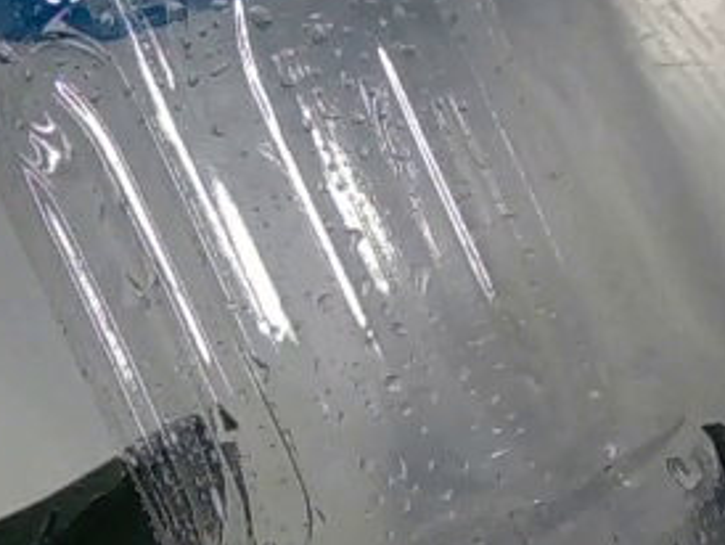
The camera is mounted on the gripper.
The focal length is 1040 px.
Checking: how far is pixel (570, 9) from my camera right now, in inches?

6.5

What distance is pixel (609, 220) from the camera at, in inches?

6.6

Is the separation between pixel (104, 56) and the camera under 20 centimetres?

Yes.

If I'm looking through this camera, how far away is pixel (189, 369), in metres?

0.106

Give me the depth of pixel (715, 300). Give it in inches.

6.4

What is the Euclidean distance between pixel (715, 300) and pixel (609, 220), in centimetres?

2.2

